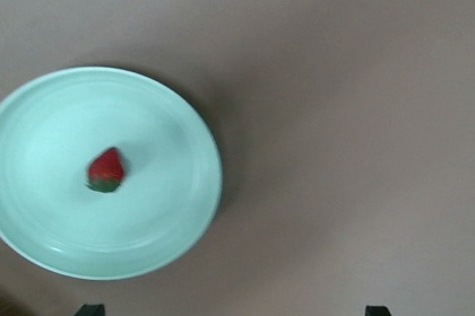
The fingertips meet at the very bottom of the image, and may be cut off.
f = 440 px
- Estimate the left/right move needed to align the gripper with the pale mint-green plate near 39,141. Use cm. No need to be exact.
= left: 18
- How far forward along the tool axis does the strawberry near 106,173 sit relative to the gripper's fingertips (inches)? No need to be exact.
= 8
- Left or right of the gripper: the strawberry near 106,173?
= left
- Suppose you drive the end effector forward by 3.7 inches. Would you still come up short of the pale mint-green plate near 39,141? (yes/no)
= yes
